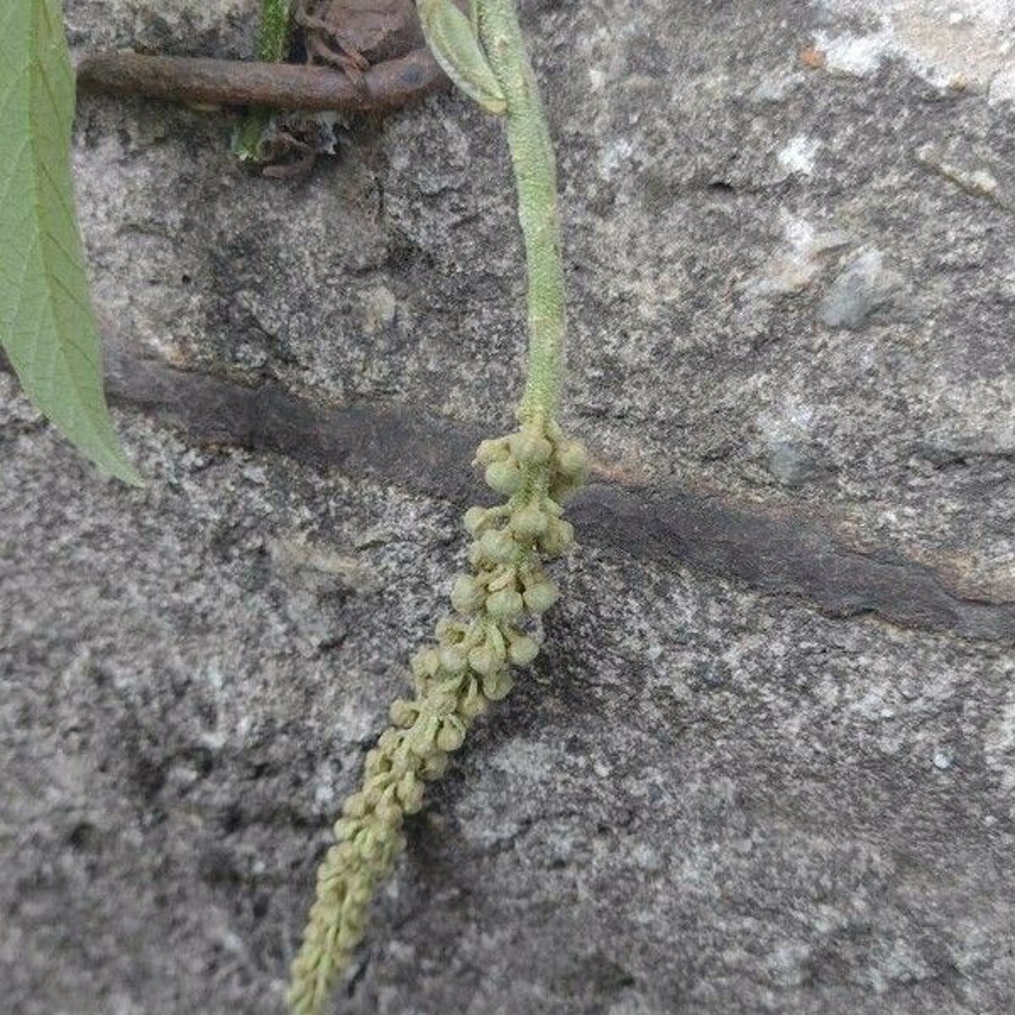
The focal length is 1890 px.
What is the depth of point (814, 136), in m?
0.34
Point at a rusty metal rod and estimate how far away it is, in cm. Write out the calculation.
Position in the image: (261, 82)
Edges: (78, 75), (444, 85)
Size in pixels = sqrt((444 - 78)^2 + (85 - 75)^2) = 366 px
True size ≈ 7.0 cm
Distance = focal length * true size / size in pixels = 1890 * 7.0 / 366 = 36.1 cm
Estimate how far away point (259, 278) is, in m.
0.38
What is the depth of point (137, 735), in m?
0.37
